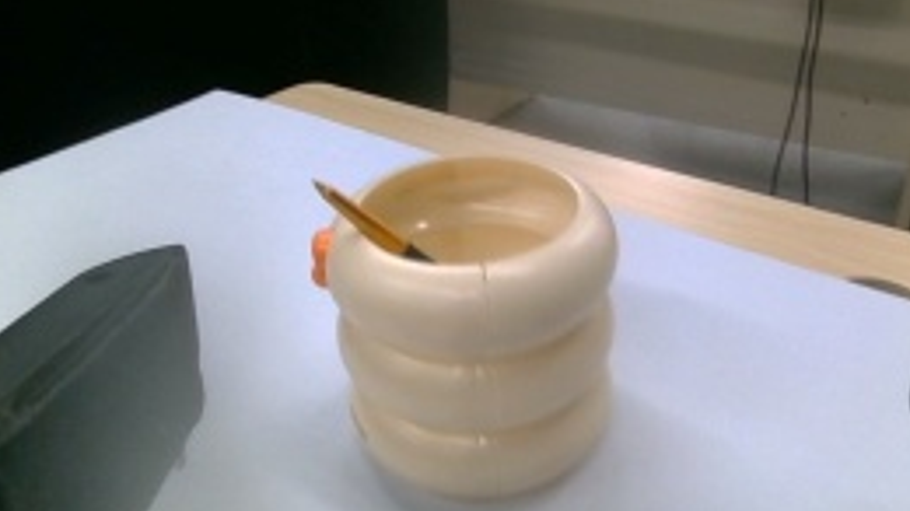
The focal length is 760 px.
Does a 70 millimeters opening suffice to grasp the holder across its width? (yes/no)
no
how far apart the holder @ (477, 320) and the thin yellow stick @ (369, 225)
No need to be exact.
50 millimeters
